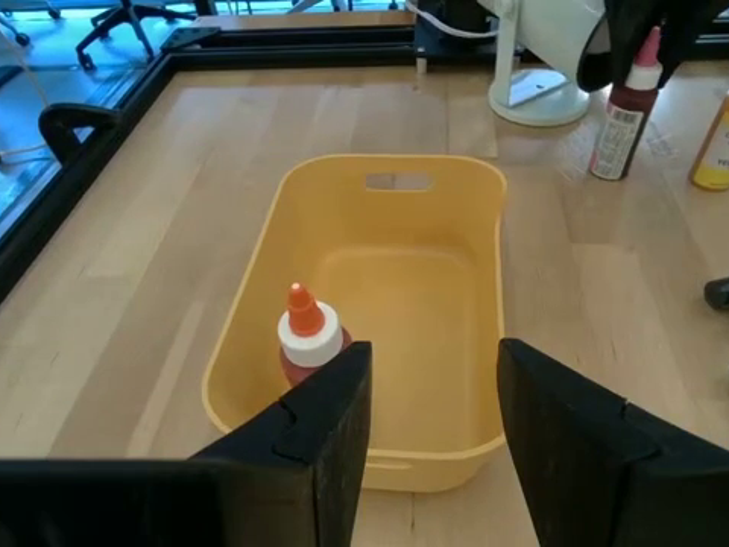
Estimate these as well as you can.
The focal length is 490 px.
Between the spot at (527, 427) and the spot at (675, 105), the object deeper in the scene is the spot at (675, 105).
Of the spot at (3, 181) and the spot at (670, 476), the lower depth value goes to the spot at (670, 476).
Between the spot at (263, 117) and the spot at (8, 139), the one lying at greater depth is the spot at (8, 139).
